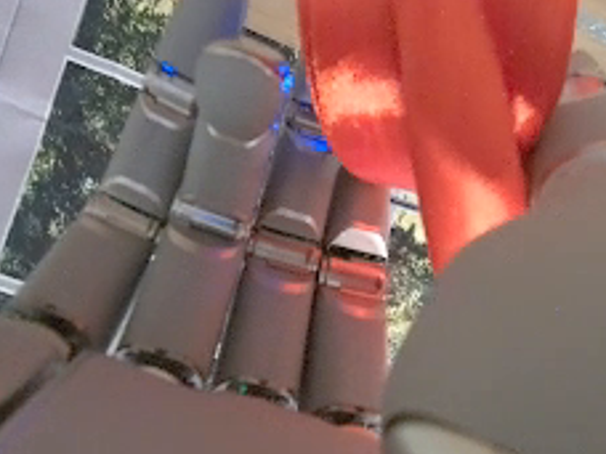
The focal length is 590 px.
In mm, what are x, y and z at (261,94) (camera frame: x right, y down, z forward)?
(-7, -23, 116)

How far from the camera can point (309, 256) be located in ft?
0.390

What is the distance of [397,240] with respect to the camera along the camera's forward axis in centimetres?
59.4

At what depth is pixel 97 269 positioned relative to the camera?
0.102 m

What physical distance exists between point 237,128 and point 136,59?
1.595 ft

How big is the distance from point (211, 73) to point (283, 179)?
0.077 ft

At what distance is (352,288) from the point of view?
11.9 cm

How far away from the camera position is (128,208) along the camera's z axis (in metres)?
0.111

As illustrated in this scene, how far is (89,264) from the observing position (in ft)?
0.334

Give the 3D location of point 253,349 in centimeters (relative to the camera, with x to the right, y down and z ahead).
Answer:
(-0.9, 2.1, 10.8)

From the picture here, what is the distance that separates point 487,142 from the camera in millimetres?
85

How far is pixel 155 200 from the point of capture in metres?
0.113

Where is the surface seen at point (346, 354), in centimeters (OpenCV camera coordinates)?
(0.9, 2.3, 11.2)

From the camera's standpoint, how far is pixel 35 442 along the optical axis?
63mm
